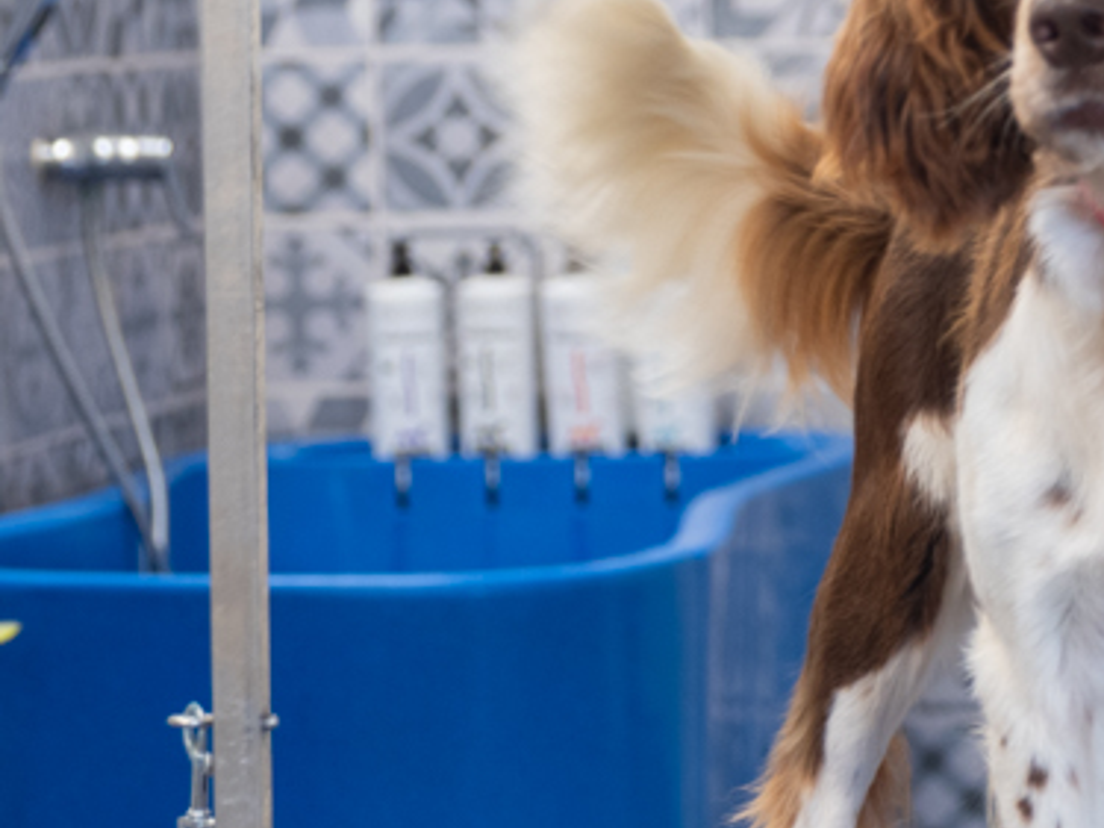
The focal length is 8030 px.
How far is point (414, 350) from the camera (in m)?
5.093
